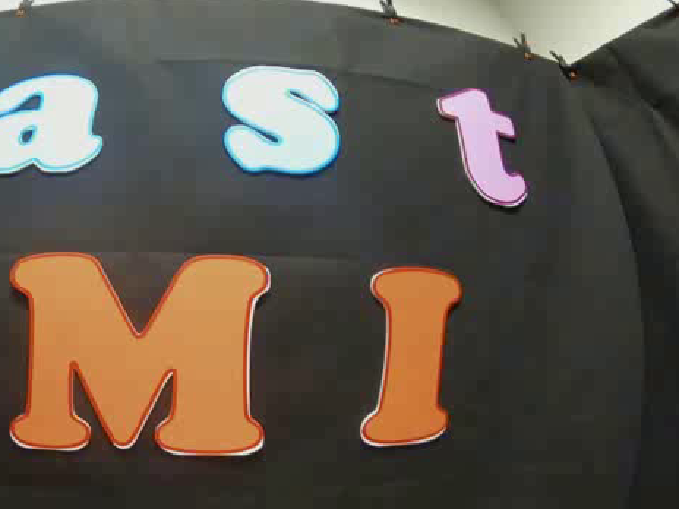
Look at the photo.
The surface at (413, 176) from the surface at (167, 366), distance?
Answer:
About 52.2 centimetres.
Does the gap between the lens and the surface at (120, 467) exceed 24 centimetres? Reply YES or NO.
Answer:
YES.
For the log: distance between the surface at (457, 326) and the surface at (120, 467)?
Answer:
About 56.0 centimetres.
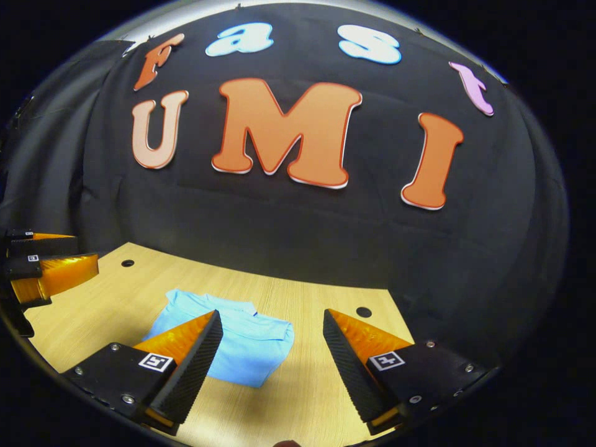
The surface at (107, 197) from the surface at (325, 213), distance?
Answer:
About 77.6 centimetres.
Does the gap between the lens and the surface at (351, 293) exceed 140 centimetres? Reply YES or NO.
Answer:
NO.
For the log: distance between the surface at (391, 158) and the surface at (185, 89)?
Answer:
About 61.4 centimetres.
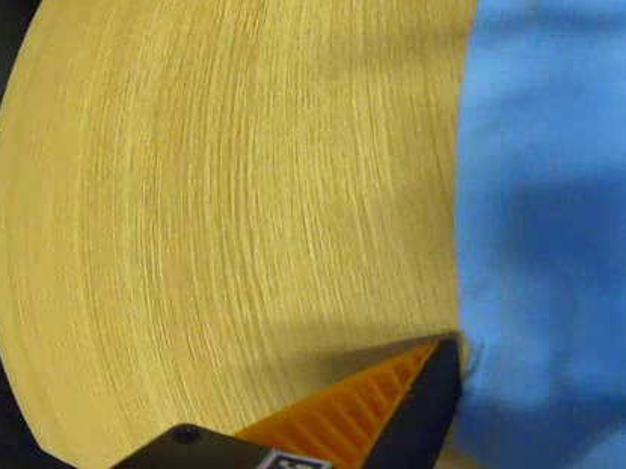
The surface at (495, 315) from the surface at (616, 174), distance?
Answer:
About 6.7 centimetres.
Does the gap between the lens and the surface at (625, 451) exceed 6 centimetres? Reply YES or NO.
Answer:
YES.
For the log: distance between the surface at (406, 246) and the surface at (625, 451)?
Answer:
About 11.1 centimetres.
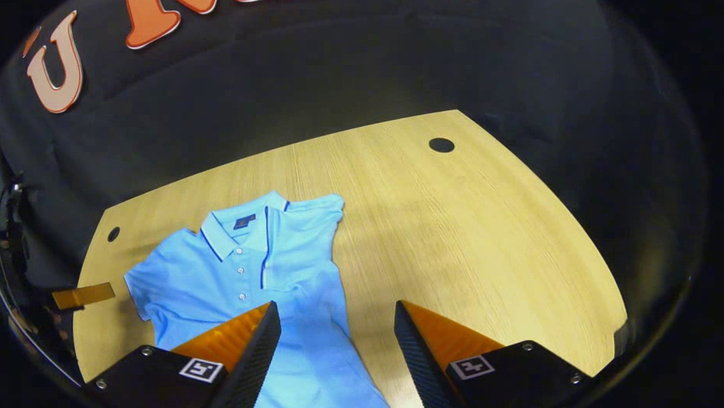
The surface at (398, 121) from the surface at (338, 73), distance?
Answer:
About 21.2 centimetres.
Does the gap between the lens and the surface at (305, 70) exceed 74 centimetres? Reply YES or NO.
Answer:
NO.
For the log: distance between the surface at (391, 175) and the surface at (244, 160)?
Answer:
About 34.0 centimetres.
